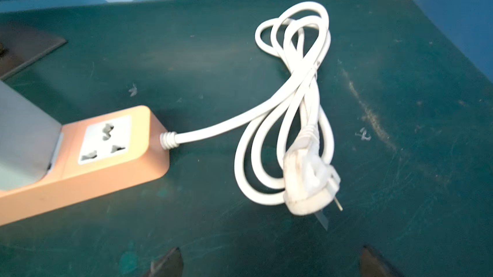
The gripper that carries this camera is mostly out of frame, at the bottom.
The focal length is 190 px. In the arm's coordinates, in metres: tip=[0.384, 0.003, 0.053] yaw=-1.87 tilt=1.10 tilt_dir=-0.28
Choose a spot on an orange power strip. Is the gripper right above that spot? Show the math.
Orange power strip: at (78, 167)
Where the gripper would land: (269, 272)
Offset right in the picture ≈ -0.130 m
Offset up in the picture ≈ 0.053 m
Picture right, in the arm's axes = (cos(yaw), sin(yaw)) = (cos(-1.87), sin(-1.87)) = (-0.295, -0.956)
Picture up, in the arm's axes = (-sin(yaw), cos(yaw)) = (0.956, -0.295)
Move = offset right · picture right + offset up · picture up = -0.130 · (-0.295, -0.956) + 0.053 · (0.956, -0.295) = (0.089, 0.109) m
New position = tip + move = (0.384, 0.003) + (0.089, 0.109) = (0.473, 0.112) m
Distance to move = √(0.089² + 0.109²) = 0.141 m
Lined up (within 0.02 m)? 0.141 ≥ 0.02, so no
